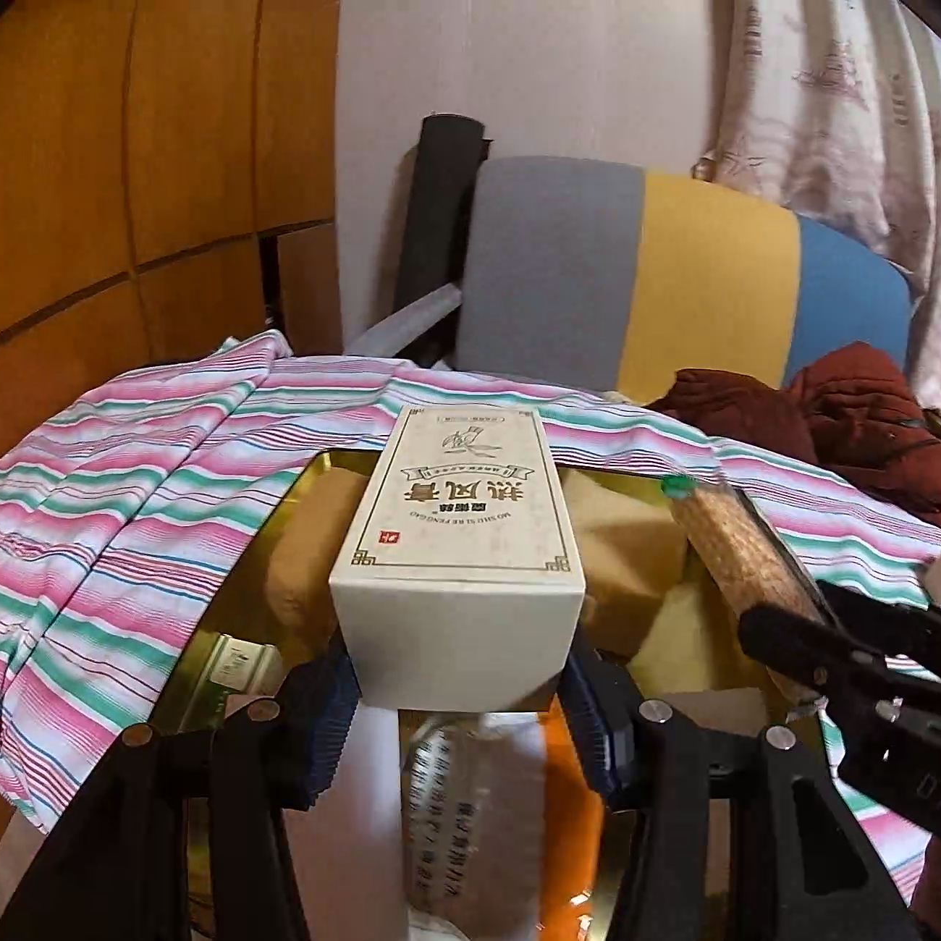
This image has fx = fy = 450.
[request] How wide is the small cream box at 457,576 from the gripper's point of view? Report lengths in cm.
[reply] 5.3 centimeters
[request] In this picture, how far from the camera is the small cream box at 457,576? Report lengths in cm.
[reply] 9.0 centimeters
